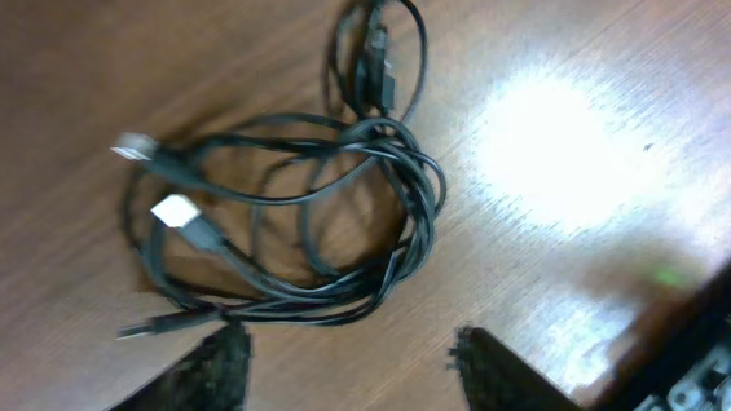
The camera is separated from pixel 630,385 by 33.7 centimetres.
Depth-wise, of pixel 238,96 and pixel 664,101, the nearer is pixel 238,96.
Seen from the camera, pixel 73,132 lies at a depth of 19.0 centimetres.
